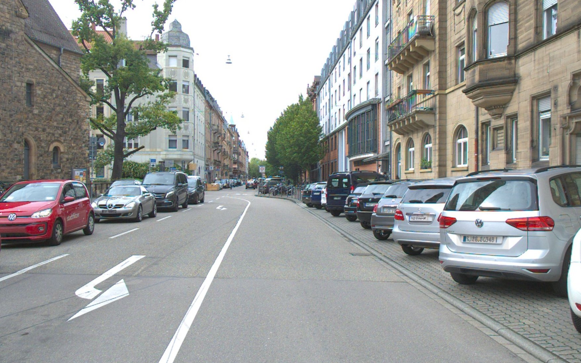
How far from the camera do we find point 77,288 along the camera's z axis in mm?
7498

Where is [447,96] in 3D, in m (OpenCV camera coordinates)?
(7.85, -4.07, 26.78)

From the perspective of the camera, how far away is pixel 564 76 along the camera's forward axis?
53.6 ft

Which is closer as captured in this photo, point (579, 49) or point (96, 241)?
point (96, 241)

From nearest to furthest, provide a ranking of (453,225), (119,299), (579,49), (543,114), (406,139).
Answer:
(119,299)
(453,225)
(579,49)
(543,114)
(406,139)

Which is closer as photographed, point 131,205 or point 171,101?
point 131,205

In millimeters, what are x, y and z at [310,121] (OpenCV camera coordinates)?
(2509, -7320, 68170)

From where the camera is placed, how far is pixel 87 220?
14161mm

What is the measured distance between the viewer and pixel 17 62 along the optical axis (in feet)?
103

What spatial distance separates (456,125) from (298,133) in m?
41.8

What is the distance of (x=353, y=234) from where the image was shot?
15.9 meters

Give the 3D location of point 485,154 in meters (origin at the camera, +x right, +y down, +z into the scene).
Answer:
(8.22, -1.09, 22.54)

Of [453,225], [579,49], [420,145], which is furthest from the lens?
[420,145]

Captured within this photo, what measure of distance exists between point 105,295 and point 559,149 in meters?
14.7

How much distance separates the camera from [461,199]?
303 inches

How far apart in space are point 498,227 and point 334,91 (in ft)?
211

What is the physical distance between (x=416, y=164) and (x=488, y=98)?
10.8 meters

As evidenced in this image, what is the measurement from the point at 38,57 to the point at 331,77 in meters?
45.4

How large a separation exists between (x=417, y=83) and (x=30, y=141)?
2407 centimetres

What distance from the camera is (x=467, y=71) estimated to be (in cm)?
2137

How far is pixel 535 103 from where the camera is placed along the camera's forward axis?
1835 cm

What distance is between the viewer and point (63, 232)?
1239 cm

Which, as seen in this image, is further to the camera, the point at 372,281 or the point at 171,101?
the point at 171,101
